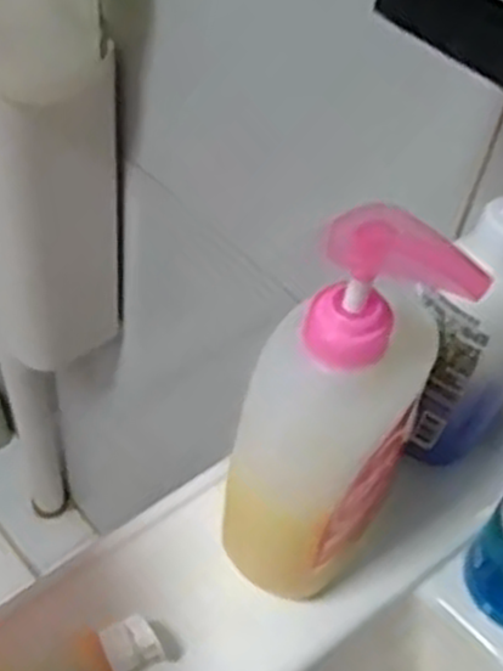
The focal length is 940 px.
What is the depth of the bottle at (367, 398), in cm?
44.0
